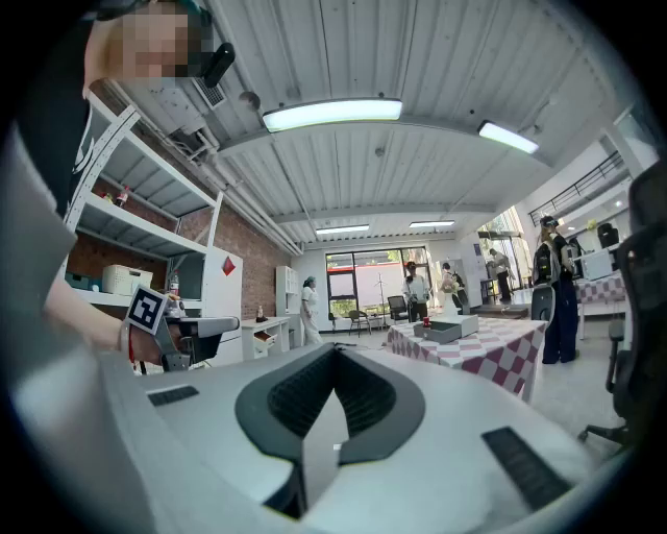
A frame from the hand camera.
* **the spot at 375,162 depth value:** 2.09 metres.
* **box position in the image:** 448,330
